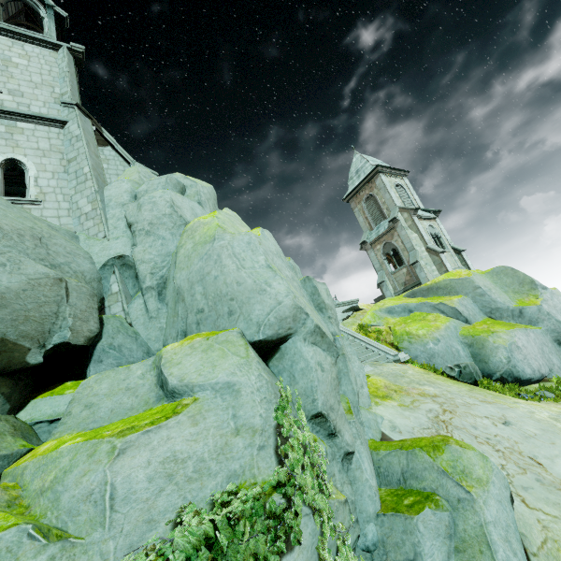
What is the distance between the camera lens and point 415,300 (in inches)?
830

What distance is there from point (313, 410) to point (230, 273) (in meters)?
3.37

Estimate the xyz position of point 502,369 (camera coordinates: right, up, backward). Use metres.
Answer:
(10.77, -4.32, -14.62)

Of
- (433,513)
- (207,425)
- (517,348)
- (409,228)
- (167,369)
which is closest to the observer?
(207,425)

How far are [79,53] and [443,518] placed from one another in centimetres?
2263

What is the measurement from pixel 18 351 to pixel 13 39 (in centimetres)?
1594

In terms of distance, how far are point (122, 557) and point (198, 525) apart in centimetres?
118

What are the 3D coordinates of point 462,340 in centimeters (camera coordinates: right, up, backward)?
(981, -324, -1623)

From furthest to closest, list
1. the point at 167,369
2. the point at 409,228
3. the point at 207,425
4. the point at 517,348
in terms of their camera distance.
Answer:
the point at 409,228, the point at 517,348, the point at 167,369, the point at 207,425

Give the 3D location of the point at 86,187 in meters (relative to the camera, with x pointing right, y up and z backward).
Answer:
(-7.43, 3.57, -11.37)

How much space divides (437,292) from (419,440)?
1590 cm

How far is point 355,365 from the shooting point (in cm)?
994

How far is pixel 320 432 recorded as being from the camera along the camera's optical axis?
6258 mm

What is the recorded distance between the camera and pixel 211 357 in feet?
17.1

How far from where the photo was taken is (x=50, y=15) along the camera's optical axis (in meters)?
15.4

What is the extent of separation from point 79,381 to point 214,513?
5.81 metres

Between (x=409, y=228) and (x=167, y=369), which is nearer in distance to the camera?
(x=167, y=369)

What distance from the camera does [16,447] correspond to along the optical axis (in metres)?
4.88

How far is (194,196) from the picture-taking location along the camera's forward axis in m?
11.9

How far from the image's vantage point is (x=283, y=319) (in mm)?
6343

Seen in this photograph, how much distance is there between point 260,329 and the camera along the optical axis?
6.18 metres

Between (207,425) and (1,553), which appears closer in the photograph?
(1,553)

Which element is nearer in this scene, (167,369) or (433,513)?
(167,369)
